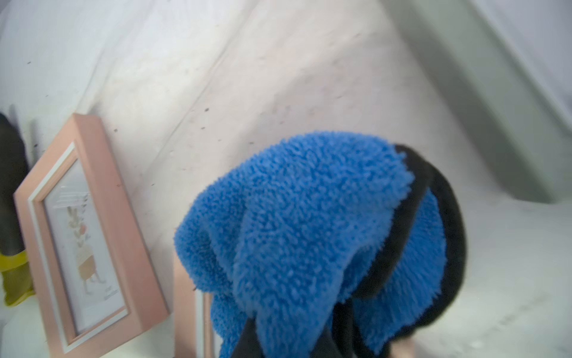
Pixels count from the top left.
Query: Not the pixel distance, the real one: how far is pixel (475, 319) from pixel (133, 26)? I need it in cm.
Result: From pixel (475, 319) to pixel (133, 26) it is 31.7 centimetres.
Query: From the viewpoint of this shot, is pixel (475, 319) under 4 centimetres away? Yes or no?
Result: no
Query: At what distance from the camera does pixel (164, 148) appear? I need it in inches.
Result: In this image, the depth of pixel (164, 148) is roughly 6.7 inches.
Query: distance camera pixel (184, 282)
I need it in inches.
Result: Pixel (184, 282) is at a depth of 6.3 inches.
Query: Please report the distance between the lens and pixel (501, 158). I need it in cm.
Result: Pixel (501, 158) appears at a camera distance of 8.4 centimetres.
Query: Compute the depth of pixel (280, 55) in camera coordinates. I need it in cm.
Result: From the lens, pixel (280, 55) is about 13.1 centimetres away.
